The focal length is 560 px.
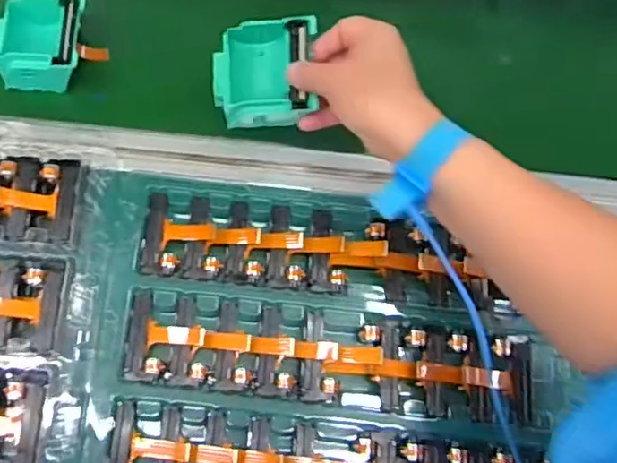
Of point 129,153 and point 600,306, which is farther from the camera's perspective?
point 129,153

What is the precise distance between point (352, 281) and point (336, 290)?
16 millimetres

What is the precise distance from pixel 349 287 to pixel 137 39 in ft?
1.024

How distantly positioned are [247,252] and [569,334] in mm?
226

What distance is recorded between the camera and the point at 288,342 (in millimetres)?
423

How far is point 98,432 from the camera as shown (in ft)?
1.237

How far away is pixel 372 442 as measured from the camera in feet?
1.342

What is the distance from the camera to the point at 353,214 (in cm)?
46.1

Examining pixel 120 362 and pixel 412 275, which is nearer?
pixel 120 362

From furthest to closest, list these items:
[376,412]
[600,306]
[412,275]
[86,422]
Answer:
[412,275] → [376,412] → [86,422] → [600,306]

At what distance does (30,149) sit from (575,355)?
401 mm

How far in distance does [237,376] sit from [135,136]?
0.221 m

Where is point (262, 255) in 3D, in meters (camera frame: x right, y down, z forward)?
(-0.037, 0.019, 0.440)

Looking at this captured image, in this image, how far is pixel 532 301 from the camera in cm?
34.8

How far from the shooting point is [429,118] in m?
0.372

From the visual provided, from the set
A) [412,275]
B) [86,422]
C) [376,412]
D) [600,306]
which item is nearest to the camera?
[600,306]

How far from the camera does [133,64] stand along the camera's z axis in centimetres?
52.4

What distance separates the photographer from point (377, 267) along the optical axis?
45.6 cm

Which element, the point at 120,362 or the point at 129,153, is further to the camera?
the point at 129,153

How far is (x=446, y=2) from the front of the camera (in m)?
0.606

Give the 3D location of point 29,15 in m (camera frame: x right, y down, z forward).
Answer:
(-0.244, -0.188, 0.476)

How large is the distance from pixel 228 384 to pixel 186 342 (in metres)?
0.045

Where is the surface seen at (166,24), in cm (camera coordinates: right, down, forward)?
(-13.9, -19.9, 54.3)
